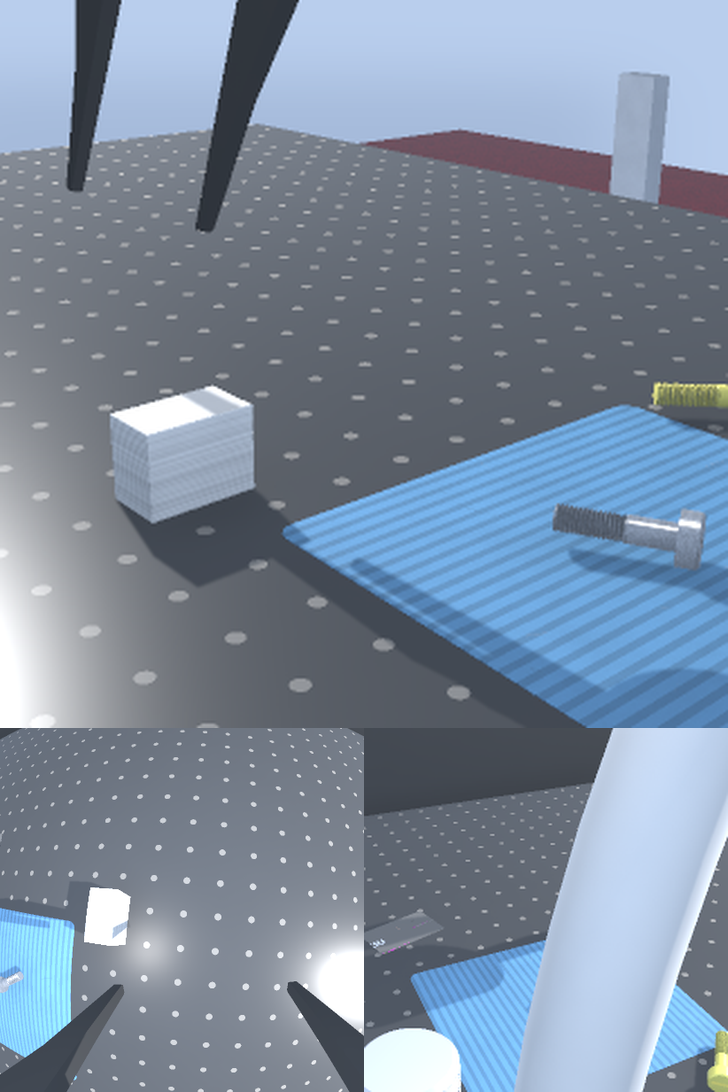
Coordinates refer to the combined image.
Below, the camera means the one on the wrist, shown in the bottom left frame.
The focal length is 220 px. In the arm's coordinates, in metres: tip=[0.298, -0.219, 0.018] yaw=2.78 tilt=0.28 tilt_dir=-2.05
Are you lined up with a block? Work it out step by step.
Block: pixel (106, 916)
Spot straight below the gripper: (201, 966)
Gap right in the image ≈ -0.089 m
Gap up in the image ≈ 0.051 m
Image right, in the arm's axes = (cos(yaw), sin(yaw)) = (cos(2.78), sin(2.78)) = (-0.935, 0.354)
Image up, in the arm's axes = (-sin(yaw), cos(yaw)) = (-0.354, -0.935)
Move = gap right × image right + gap up × image up = -0.089 × (-0.935, 0.354) + 0.051 × (-0.354, -0.935) = (0.065, -0.079) m
New position = tip + move = (0.298, -0.219) + (0.065, -0.079) = (0.363, -0.298) m
Length of the move = √(0.065² + (-0.079)²) = 0.102 m
Lined up (within 0.02 m)? 0.102 ≥ 0.02, so no
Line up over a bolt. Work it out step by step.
Bolt: pixel (7, 981)
Spot straight below the gripper: (201, 966)
Gap right in the image ≈ -0.266 m
Gap up in the image ≈ -0.035 m
Image right, in the arm's axes = (cos(yaw), sin(yaw)) = (cos(2.78), sin(2.78)) = (-0.935, 0.354)
Image up, in the arm's axes = (-sin(yaw), cos(yaw)) = (-0.354, -0.935)
Move = gap right × image right + gap up × image up = -0.266 × (-0.935, 0.354) + (-0.035) × (-0.354, -0.935) = (0.261, -0.061) m
New position = tip + move = (0.298, -0.219) + (0.261, -0.061) = (0.559, -0.280) m
Length of the move = √(0.261² + (-0.061)²) = 0.268 m
Lined up before moving (within 0.02 m)? 0.268 ≥ 0.02, so no
